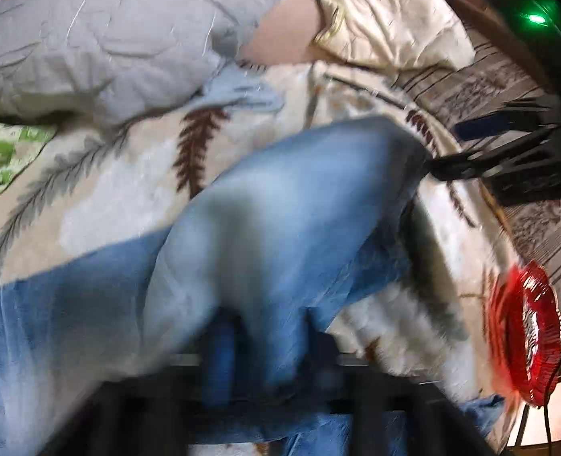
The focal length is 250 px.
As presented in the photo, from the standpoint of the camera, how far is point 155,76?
6.56 inches

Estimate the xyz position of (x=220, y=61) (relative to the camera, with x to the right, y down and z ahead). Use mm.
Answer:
(-62, -187, 224)

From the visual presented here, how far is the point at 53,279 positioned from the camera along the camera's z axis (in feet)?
0.36

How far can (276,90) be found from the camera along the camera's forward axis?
0.29m

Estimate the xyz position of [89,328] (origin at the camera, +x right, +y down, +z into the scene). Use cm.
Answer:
(-11.7, 5.9, 10.8)

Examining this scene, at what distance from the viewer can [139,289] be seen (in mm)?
128

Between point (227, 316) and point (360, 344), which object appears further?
point (360, 344)

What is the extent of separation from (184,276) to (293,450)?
11.8cm

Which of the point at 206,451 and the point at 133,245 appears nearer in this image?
the point at 206,451

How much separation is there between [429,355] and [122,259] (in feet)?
0.66

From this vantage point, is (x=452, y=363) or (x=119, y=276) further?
(x=119, y=276)

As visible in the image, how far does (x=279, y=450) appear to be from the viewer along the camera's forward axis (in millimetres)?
99

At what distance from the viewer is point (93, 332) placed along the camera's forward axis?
10.8 cm

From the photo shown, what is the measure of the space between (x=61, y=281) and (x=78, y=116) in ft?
0.69

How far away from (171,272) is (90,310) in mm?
73

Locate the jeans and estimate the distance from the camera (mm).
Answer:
[266, 224], 94 mm

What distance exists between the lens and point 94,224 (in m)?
0.15

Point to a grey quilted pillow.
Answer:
(86, 47)

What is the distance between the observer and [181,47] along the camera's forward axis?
6.41 inches

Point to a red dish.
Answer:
(531, 328)
